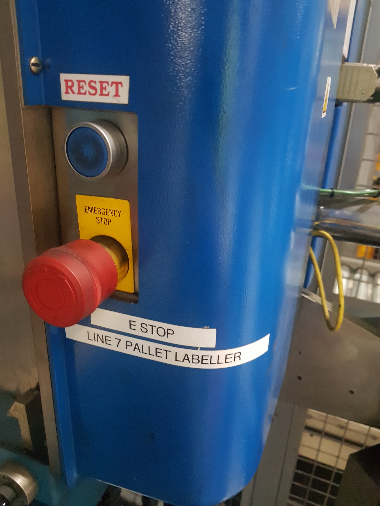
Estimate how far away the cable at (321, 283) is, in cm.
33.0
